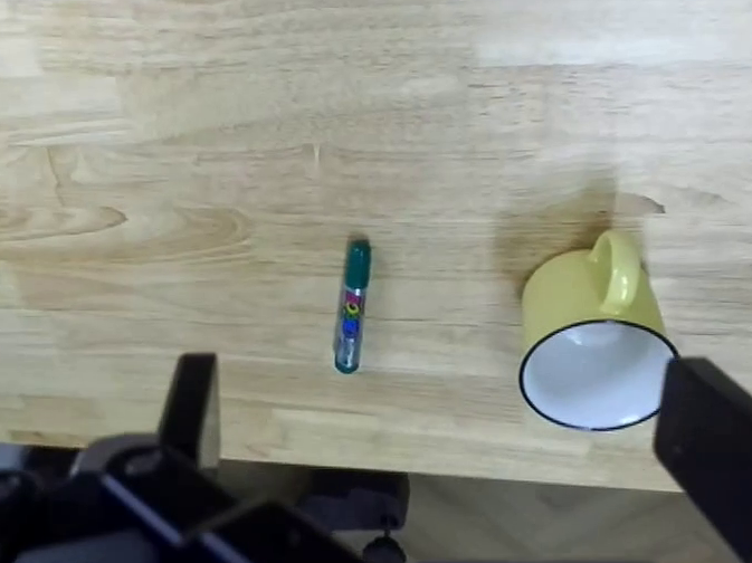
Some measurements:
Q: Suppose the image were accidentally flipped horizontally. Would the dark green cap located at <357, 258> then show up to the left or right of the cup? Format: JSON
A: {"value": "right"}
Q: With image x growing to the right, if the target is the dark green cap located at <357, 258> and the gripper is at the cup, is the error (target x minus gripper x) positive or negative? Format: JSON
A: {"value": "negative"}
Q: Would a line sliding down from the top of the photo reach the dark green cap located at <357, 258> before the cup? Format: JSON
A: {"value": "yes"}
Q: Suppose the image is mirrored top-to-bottom; is the cup then positioned lower in it than the dark green cap located at <357, 258>? Format: JSON
A: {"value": "no"}
